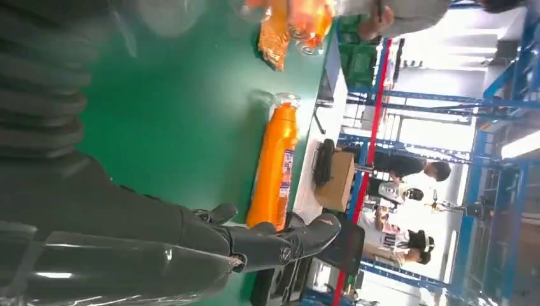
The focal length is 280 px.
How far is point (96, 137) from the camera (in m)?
0.249
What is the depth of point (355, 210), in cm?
230.3
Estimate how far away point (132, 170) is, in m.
0.293
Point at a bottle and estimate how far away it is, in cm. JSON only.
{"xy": [274, 172], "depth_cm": 54.4}
